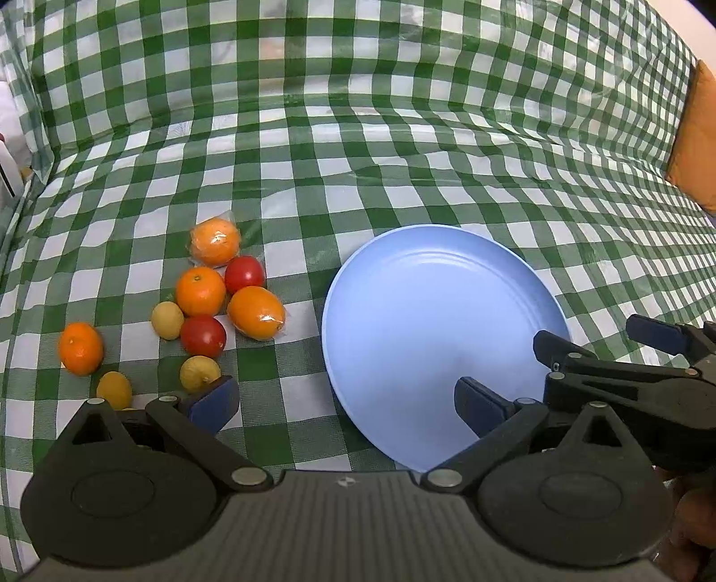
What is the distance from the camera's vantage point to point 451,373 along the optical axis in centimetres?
22.7

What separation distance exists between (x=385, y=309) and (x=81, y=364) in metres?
0.229

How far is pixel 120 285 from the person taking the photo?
229 mm

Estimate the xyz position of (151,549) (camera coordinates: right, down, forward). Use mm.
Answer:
(-31, 40, 34)

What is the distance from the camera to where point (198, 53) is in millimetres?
300

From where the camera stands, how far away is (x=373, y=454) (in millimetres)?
193

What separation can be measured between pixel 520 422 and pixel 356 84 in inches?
18.00

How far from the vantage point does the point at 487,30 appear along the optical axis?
33.7cm

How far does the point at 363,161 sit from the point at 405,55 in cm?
19.5

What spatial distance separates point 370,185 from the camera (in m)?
0.318

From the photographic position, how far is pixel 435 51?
363 millimetres

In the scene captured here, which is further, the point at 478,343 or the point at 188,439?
the point at 478,343

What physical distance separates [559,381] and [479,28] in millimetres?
494

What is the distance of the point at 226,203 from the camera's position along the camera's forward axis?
28.5cm

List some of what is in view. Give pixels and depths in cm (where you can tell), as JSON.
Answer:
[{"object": "green-and-white checked tablecloth", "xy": [403, 148], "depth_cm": 36.7}, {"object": "orange cushion", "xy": [694, 143]}]

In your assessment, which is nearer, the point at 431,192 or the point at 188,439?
the point at 188,439

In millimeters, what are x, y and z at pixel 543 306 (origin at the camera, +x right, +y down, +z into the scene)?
(167, 7, 250)

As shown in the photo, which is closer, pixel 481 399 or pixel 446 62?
pixel 481 399
